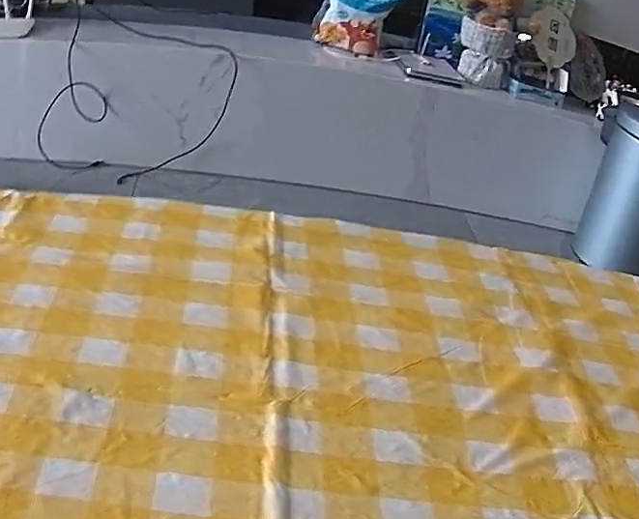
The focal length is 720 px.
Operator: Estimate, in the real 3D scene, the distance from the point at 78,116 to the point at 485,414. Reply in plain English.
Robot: It's about 1.4 metres.
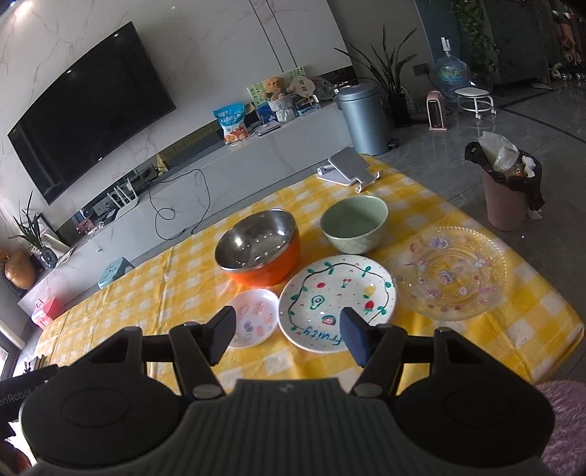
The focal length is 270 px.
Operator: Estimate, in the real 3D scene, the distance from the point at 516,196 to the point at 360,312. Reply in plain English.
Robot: It's about 0.7 metres.
